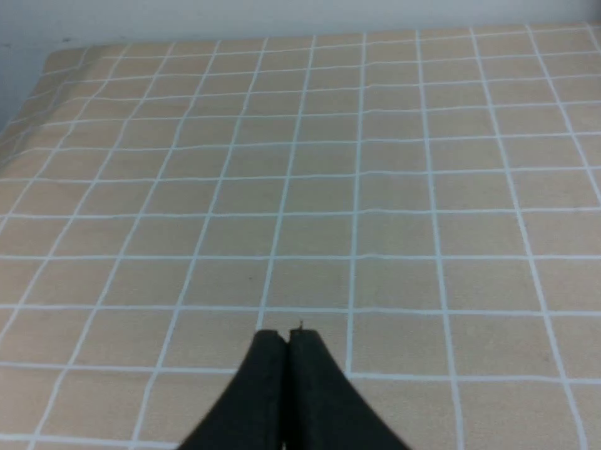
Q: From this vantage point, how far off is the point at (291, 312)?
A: About 29.7 cm.
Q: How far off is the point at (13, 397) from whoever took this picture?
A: About 27.1 cm.
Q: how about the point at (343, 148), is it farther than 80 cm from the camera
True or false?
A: False.
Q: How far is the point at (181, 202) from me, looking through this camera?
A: About 37.5 cm.
